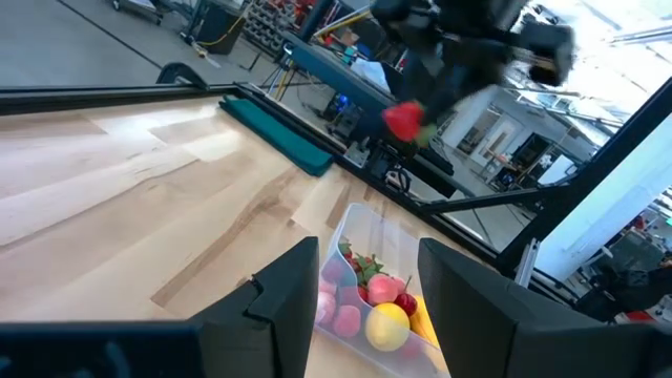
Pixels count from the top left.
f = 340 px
Query: Estimate the real-world distance between the point at (605, 120) and the point at (426, 18).
Options: 179.6 in | 291.8 in
Result: 179.6 in
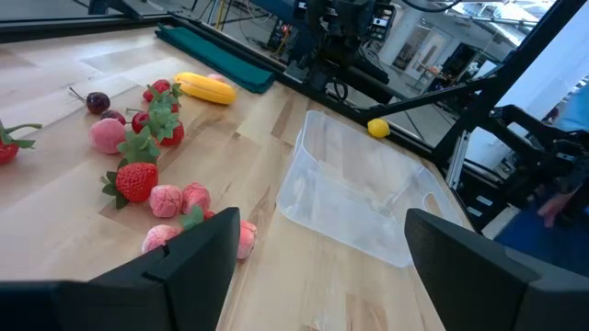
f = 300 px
Query: Estimate the real-world distance between the point at (293, 59) and the point at (34, 56).
Options: 47.0 in | 25.6 in
Result: 25.6 in
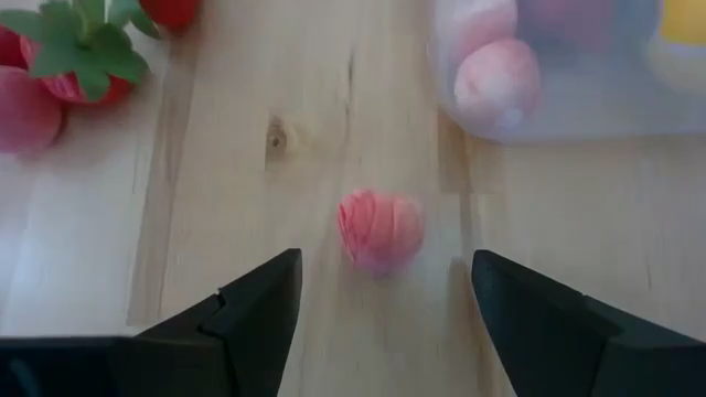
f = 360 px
Query: Estimate the real-world distance between the point at (469, 329) and the point at (419, 27).
Options: 4.6 in | 2.2 in | 1.1 in | 9.7 in
Result: 4.6 in
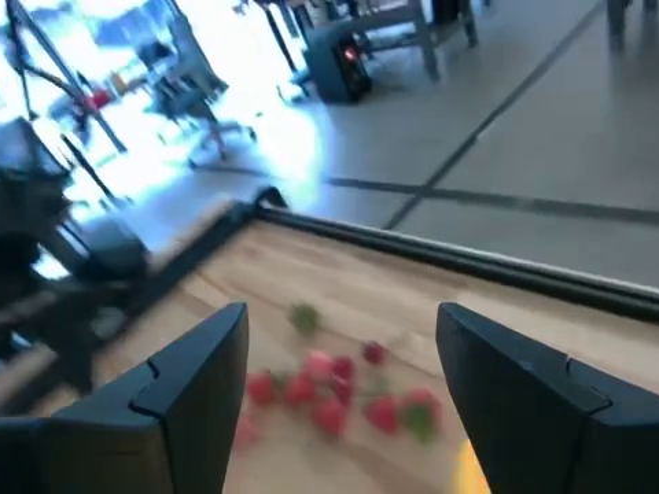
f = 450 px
Query: Estimate the real-world distance between the point at (364, 157) and the point at (3, 183).
Options: 159.3 in | 110.0 in
Result: 110.0 in
